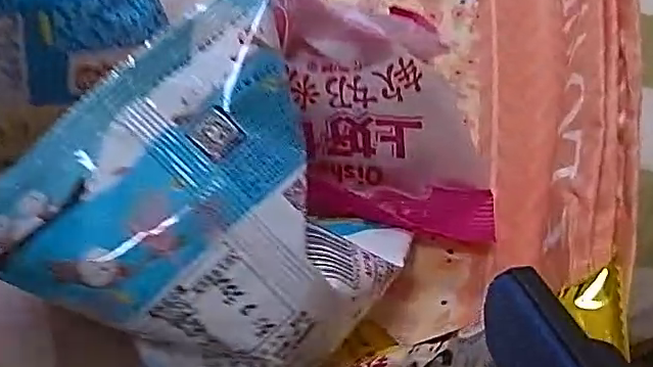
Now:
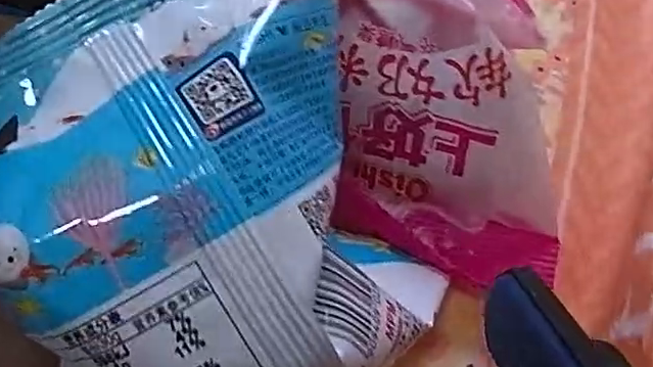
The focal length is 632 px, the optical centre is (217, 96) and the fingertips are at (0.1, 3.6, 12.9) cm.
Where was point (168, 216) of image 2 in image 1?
[201, 216]
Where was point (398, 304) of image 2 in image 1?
[371, 253]
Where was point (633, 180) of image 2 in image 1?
[547, 138]
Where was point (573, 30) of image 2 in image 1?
[480, 37]
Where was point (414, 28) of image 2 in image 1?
[346, 55]
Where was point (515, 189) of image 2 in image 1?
[449, 161]
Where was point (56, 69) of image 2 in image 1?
[101, 139]
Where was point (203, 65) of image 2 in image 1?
[200, 117]
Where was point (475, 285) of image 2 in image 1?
[433, 236]
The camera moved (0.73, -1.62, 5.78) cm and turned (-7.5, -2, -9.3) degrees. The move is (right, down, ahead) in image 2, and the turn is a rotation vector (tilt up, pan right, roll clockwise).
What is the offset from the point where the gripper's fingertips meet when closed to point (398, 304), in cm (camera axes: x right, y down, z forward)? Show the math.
Match in image 1: (371, 253)
Lens distortion: noticeable, but triangulation still works here
Corrected for the turn = (371, 253) rotated by (7.5, 2, 9.3) degrees = (370, 193)
Disparity in y = 193 - 304 = -111 px
Pixels from centre = 193 - 96 = 97 px
Depth = (focal length * move down - pixels from centre * move ahead) / disparity = (632 * (-1.62) - 97 * 5.78) / (-111) = (-1023.84 - 560.66) / (-111) = -1584.5 / (-111) = 14.3 cm
Right of the camera: about 4.4 cm
Down from the camera: about 5.0 cm
Offset = (right, down, depth) - fingertips = (4.4, 5.0, 14.3) - (0.1, 3.6, 12.9) = (4.3, 1.4, 1.4) cm
Is that point where the fingertips would close? maybe
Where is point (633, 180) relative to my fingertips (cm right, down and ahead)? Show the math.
Match in image 1: (547, 138)
Lens distortion: noticeable, but triangulation still works here
Corrected for the turn = (547, 138) rotated by (7.5, 2, 9.3) degrees = (569, 111)
Disparity in y = 111 - 180 = -69 px
Pixels from centre = 111 - 96 = 15 px
Depth = (focal length * move down - pixels from centre * move ahead) / disparity = (632 * (-1.62) - 15 * 5.78) / (-69) = (-1023.84 - 86.7) / (-69) = -1110.54 / (-69) = 16.1 cm
Right of the camera: about 12.7 cm
Down from the camera: about 2.6 cm
Offset = (right, down, depth) - fingertips = (12.7, 2.6, 16.1) - (0.1, 3.6, 12.9) = (12.6, -1.0, 3.2) cm
Is that point where the fingertips would close? no
